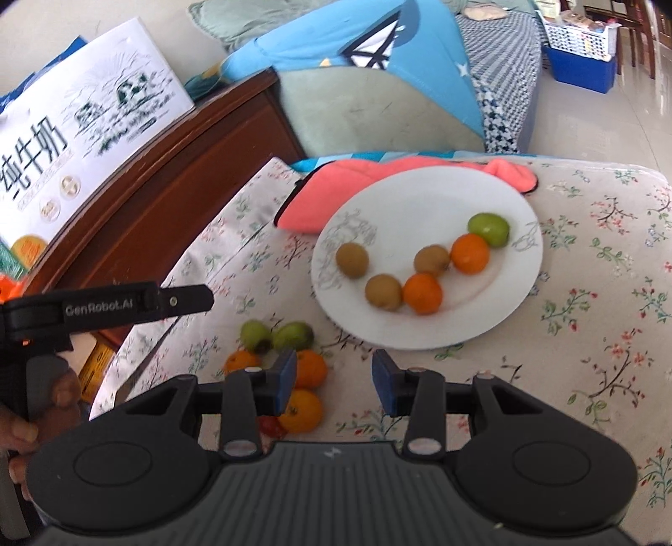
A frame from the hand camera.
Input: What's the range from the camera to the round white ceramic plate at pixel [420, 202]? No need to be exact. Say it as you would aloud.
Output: Two hundred ninety-seven millimetres.
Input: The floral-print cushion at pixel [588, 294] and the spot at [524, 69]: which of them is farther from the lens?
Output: The spot at [524, 69].
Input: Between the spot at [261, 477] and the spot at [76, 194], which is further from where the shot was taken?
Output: The spot at [76, 194].
